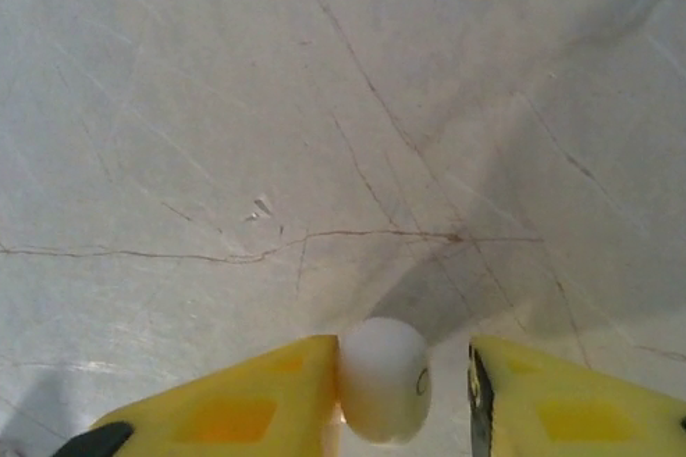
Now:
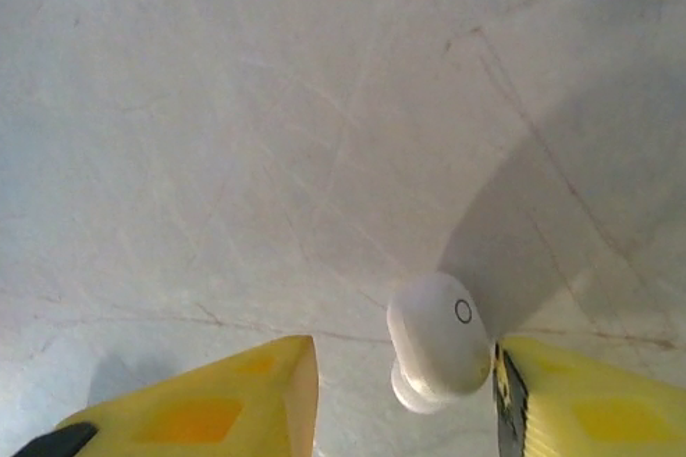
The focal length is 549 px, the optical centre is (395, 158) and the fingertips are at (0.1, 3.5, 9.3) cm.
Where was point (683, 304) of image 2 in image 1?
[468, 197]
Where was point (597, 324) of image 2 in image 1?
[395, 222]
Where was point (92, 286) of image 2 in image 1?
out of view
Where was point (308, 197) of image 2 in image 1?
[107, 101]
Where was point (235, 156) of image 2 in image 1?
[23, 55]
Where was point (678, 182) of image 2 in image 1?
[464, 76]
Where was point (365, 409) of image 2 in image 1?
[170, 332]
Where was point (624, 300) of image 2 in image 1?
[417, 196]
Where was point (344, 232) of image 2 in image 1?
[146, 139]
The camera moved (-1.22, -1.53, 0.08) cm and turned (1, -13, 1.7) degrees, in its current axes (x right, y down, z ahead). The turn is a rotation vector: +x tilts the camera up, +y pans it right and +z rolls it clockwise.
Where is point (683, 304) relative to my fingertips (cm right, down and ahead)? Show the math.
In image 1: (468, 197)
Lens distortion: small
Without the rotation = (468, 197) rotated by (-1, 13, -1.7) degrees = (603, 205)
Parallax in y = 205 - 304 = -99 px
Pixels from centre = 205 - 158 = 47 px
Depth = (focal length * move down - pixels from centre * move ahead) / parallax = (549 * (-1.53) - 47 * 0.08) / (-99) = (-839.97 - 3.76) / (-99) = -843.73 / (-99) = 8.5 cm
Right of the camera = (x - centre x) * depth / focal length = (683 - 395) * 8.5 / 549 = 4.5 cm
Down from the camera = (y - centre y) * depth / focal length = (304 - 158) * 8.5 / 549 = 2.3 cm
From the fingertips = (right, down, depth) - fingertips = (4.5, 2.3, 8.5) - (0.1, 3.5, 9.3) = (4.4, -1.2, -0.8) cm
If I closed now, would that point be between the fingertips? maybe
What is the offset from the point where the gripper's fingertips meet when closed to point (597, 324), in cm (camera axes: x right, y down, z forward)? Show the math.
In image 1: (395, 222)
Lens distortion: small
Without the rotation = (395, 222) rotated by (-1, 13, -1.7) degrees = (524, 232)
Parallax in y = 232 - 324 = -92 px
Pixels from centre = 232 - 158 = 74 px
Depth = (focal length * move down - pixels from centre * move ahead) / parallax = (549 * (-1.53) - 74 * 0.08) / (-92) = (-839.97 - 5.92) / (-92) = -845.89 / (-92) = 9.2 cm
Right of the camera = (x - centre x) * depth / focal length = (597 - 395) * 9.2 / 549 = 3.4 cm
Down from the camera = (y - centre y) * depth / focal length = (324 - 158) * 9.2 / 549 = 2.8 cm
From the fingertips = (right, down, depth) - fingertips = (3.4, 2.8, 9.2) - (0.1, 3.5, 9.3) = (3.3, -0.7, -0.1) cm
If I closed now, would that point be between the fingertips? maybe
